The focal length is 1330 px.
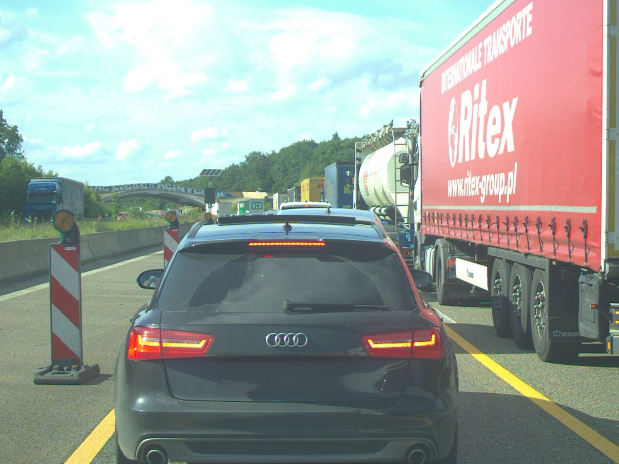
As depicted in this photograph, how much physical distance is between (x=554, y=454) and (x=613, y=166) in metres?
2.83

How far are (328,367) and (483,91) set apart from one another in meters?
11.8

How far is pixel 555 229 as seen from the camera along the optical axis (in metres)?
12.6

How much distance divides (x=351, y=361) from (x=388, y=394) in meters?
0.24

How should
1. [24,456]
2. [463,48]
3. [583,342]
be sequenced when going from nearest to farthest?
[24,456], [583,342], [463,48]

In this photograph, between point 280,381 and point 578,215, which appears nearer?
point 280,381

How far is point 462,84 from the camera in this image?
65.0 ft

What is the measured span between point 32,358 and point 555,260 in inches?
210

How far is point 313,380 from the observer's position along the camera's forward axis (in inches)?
254

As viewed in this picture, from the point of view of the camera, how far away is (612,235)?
34.2 feet

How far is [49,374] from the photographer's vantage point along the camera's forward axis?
11.6 meters

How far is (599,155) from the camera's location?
1099 centimetres

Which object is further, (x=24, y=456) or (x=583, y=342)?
(x=583, y=342)

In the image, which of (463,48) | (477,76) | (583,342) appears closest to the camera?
(583,342)

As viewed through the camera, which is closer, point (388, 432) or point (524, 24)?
point (388, 432)

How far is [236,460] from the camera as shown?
6367mm

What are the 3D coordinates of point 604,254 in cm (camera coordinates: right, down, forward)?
(236, 18, 1064)

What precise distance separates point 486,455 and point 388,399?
2.11 meters

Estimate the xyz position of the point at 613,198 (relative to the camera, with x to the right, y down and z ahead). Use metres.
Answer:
(2.38, -0.26, 10.37)

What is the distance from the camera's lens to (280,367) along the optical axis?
6376 mm

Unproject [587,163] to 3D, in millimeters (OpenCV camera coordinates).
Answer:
(2328, -568, 11095)

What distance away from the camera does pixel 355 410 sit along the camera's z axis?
21.1 ft

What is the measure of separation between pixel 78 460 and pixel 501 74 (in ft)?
31.1
